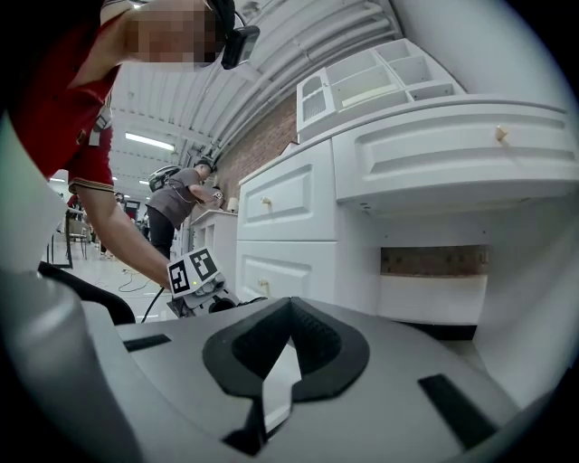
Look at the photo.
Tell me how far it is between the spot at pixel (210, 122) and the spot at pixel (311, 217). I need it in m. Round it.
I'd say 3.41 m.
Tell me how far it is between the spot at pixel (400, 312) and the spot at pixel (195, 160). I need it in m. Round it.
I'd say 4.52 m.
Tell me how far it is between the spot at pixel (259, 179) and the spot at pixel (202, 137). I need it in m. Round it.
I'd say 3.47 m.
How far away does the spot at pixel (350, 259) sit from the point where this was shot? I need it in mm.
It's about 277 mm away.
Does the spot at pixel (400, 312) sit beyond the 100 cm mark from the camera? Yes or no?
no
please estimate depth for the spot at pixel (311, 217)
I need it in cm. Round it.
I'd estimate 28 cm.
